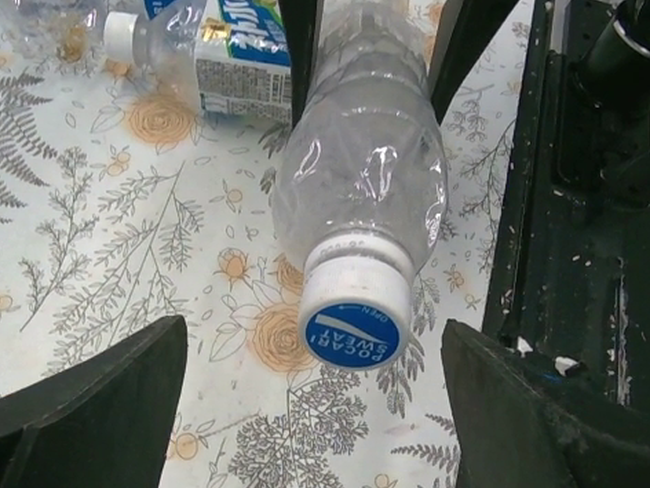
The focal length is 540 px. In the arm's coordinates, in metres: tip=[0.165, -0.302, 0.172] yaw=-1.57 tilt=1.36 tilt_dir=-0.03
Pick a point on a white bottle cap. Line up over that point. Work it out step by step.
White bottle cap: at (355, 297)
Spot straight below the gripper: (314, 332)
Gap right in the picture ≈ 0.008 m
Gap up in the picture ≈ 0.001 m
Picture right, in the arm's axes = (cos(yaw), sin(yaw)) = (cos(-1.57), sin(-1.57)) = (0.001, -1.000)
Picture up, in the arm's axes = (-sin(yaw), cos(yaw)) = (1.000, 0.001)
Move = gap right · picture right + gap up · picture up = 0.008 · (0.001, -1.000) + 0.001 · (1.000, 0.001) = (0.001, -0.008) m
Goal = tip + move = (0.165, -0.302) + (0.001, -0.008) = (0.166, -0.310) m
Distance to move = √(0.001² + (-0.008)²) = 0.008 m
Lined up before the move (within 0.02 m)? 0.008 < 0.02, so yes
